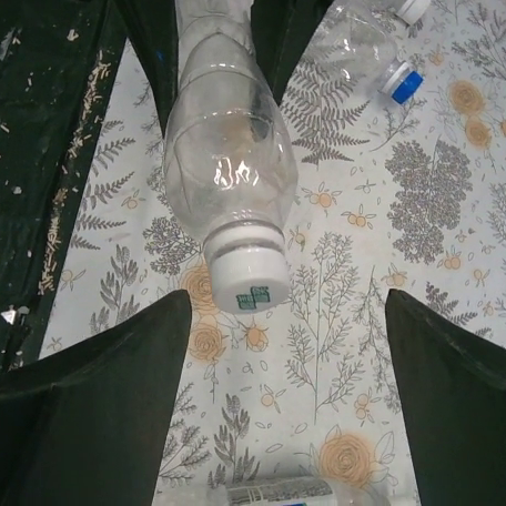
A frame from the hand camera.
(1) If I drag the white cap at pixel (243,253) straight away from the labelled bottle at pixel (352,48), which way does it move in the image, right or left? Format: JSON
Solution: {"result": "left"}
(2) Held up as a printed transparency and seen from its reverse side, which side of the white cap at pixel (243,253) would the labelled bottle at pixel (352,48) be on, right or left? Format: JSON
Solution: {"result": "left"}
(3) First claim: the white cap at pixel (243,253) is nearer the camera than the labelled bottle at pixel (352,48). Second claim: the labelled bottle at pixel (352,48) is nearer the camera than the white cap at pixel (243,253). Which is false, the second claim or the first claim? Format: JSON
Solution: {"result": "the second claim"}
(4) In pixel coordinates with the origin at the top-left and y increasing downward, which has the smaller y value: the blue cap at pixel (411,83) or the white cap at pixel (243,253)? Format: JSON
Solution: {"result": "the blue cap"}
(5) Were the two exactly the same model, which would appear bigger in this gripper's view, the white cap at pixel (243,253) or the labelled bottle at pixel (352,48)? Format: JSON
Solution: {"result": "the white cap"}
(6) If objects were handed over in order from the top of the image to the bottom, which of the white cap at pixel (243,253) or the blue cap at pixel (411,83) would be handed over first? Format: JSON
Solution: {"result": "the blue cap"}
